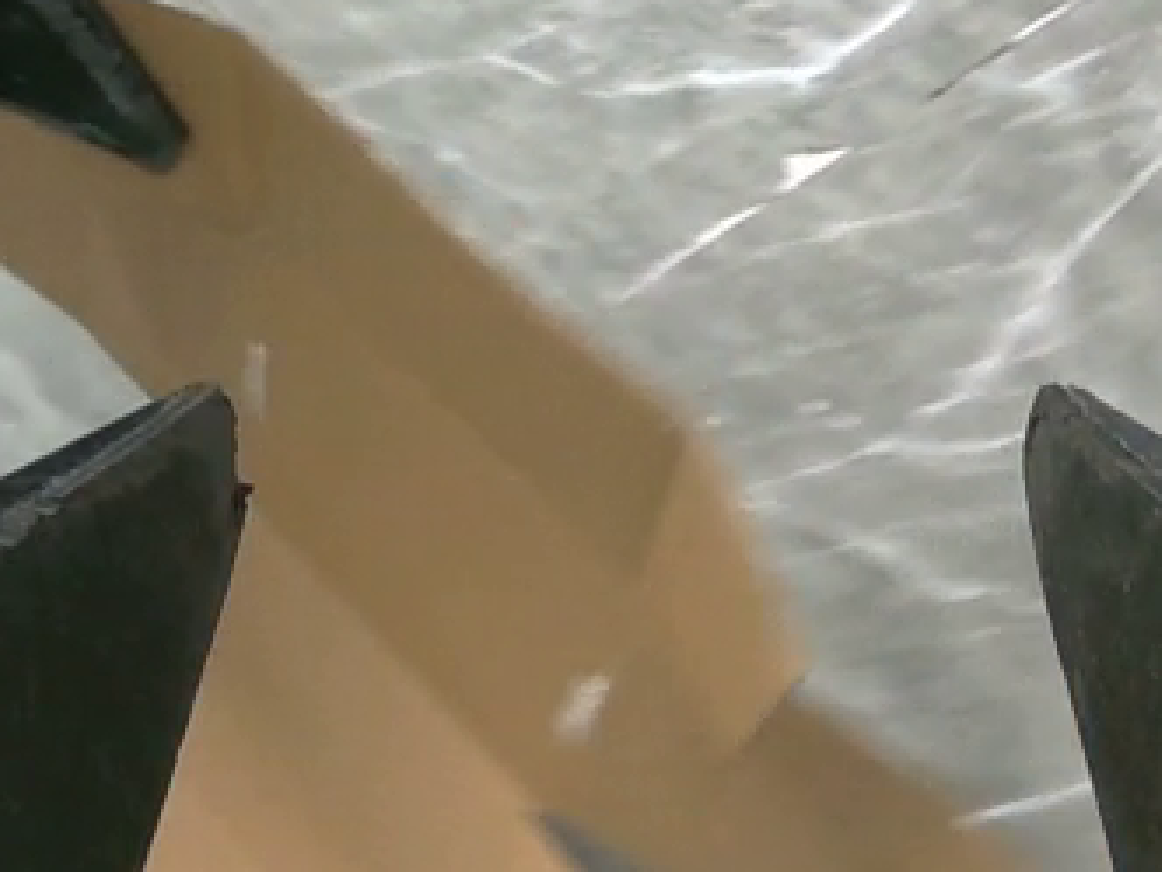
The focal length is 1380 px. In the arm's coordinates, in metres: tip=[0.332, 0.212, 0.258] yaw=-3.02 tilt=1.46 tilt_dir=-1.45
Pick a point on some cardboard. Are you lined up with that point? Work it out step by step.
Cardboard: at (498, 614)
Spot straight below the gripper: (678, 786)
Offset right in the image ≈ -0.038 m
Offset up in the image ≈ 0.032 m
Image right, in the arm's axes = (cos(yaw), sin(yaw)) = (cos(-3.02), sin(-3.02)) = (-0.993, -0.121)
Image up, in the arm's axes = (-sin(yaw), cos(yaw)) = (0.121, -0.993)
Move = offset right × image right + offset up × image up = -0.038 × (-0.993, -0.121) + 0.032 × (0.121, -0.993) = (0.042, -0.027) m
New position = tip + move = (0.332, 0.212) + (0.042, -0.027) = (0.374, 0.185) m
Distance to move = √(0.042² + (-0.027)²) = 0.050 m
Lined up (within 0.02 m)? 0.050 ≥ 0.02, so no
